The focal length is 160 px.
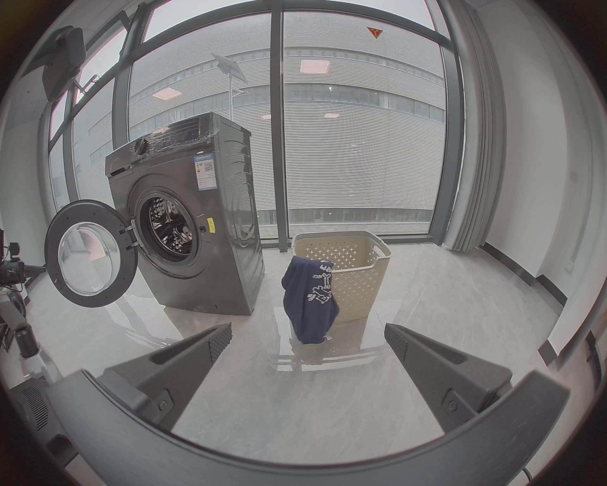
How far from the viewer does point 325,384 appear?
1.510 feet

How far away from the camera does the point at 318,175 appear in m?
1.197

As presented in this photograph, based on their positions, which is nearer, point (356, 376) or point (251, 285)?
point (356, 376)

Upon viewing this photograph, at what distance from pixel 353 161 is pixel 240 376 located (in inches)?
56.64

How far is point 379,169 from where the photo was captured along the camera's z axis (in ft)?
3.867

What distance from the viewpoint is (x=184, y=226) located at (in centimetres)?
83.0

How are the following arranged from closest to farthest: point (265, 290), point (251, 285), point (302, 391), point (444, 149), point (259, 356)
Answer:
1. point (302, 391)
2. point (259, 356)
3. point (251, 285)
4. point (265, 290)
5. point (444, 149)

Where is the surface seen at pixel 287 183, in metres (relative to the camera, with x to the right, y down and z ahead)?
(-0.129, -0.450, 1.217)

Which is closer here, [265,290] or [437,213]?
[265,290]

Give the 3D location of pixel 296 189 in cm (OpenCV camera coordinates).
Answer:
(-6.4, -41.2, 123.7)

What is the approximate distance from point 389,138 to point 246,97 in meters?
1.121

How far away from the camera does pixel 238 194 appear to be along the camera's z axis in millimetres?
614

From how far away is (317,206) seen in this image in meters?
1.307

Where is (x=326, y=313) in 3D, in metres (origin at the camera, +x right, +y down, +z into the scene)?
(0.078, 0.248, 0.547)

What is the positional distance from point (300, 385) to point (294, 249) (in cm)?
50.5

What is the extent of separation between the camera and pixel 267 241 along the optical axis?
137.1 centimetres

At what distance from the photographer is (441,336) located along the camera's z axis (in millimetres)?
555

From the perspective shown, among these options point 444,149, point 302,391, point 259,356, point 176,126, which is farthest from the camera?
point 444,149

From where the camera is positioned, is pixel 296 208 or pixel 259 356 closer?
pixel 259 356

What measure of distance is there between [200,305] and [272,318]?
0.363 m

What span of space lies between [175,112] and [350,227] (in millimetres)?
1775

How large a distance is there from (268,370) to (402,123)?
69.26 inches

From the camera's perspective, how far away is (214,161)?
424 mm
